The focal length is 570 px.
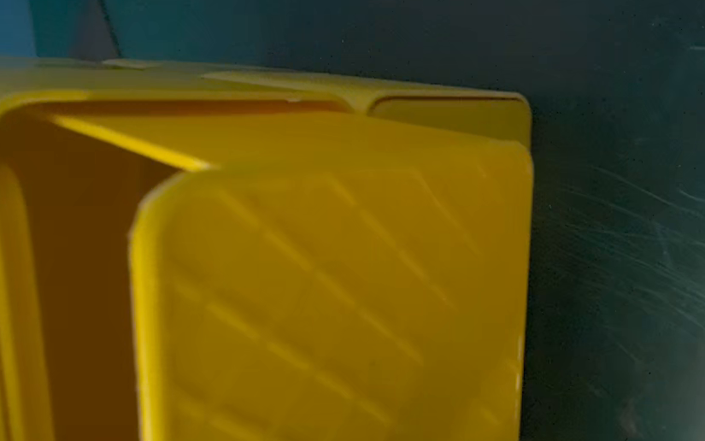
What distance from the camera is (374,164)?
0.319 ft

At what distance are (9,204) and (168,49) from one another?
1.129 ft

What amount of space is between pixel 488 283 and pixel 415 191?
31mm

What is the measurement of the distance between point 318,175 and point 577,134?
0.417ft

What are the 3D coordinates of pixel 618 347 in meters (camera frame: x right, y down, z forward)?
(0.091, 0.041, 0.183)

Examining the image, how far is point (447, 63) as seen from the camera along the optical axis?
23.3 cm

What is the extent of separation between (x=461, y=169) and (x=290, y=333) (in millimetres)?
42

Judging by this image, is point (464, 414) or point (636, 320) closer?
point (464, 414)

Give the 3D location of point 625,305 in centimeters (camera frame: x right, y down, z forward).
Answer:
(9.1, 2.7, 17.9)

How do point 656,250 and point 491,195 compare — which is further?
point 656,250

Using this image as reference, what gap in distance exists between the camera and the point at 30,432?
12.9cm

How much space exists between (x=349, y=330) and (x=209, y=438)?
0.024 meters

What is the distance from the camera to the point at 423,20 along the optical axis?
24.1 cm

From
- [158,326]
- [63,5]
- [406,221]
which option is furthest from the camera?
[63,5]

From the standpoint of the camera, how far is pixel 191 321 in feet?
0.274

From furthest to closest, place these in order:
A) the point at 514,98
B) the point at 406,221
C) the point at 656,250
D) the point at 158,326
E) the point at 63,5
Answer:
1. the point at 63,5
2. the point at 514,98
3. the point at 656,250
4. the point at 406,221
5. the point at 158,326

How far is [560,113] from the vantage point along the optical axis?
191mm

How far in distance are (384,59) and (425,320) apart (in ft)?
0.578

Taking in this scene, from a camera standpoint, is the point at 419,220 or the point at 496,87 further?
the point at 496,87

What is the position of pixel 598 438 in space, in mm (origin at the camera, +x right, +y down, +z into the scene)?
(88, 74, 195)

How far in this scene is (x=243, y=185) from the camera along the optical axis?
84 mm

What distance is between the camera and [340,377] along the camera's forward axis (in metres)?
0.100

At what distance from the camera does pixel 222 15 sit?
14.83 inches
